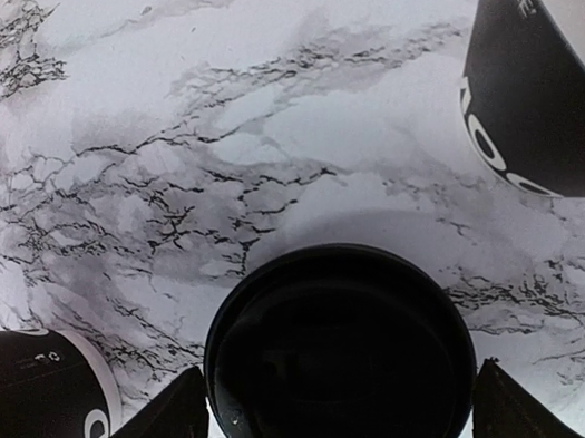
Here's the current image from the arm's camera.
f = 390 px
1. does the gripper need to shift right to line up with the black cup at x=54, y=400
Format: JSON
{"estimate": false}
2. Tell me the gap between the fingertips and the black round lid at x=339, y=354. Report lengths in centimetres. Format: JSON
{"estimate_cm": 1.2}
